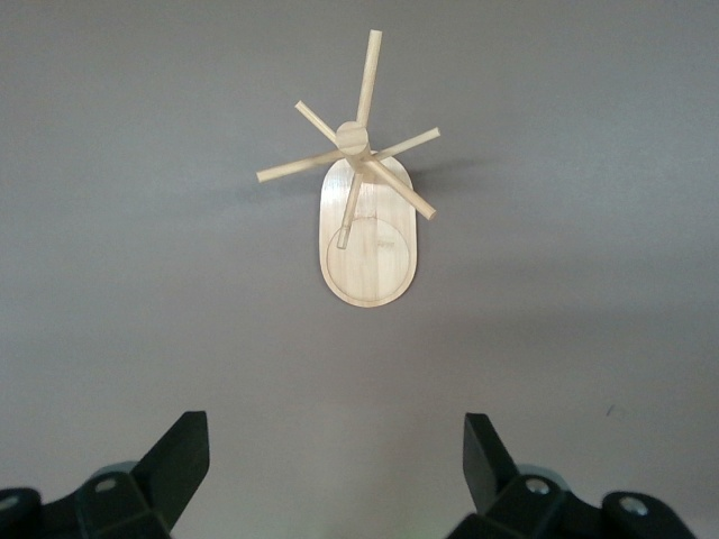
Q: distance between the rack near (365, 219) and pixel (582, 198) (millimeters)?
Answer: 304 millimetres
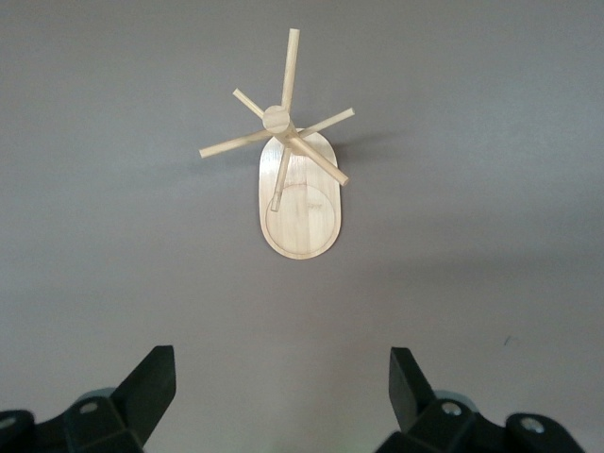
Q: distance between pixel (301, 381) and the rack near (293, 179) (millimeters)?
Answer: 369 millimetres
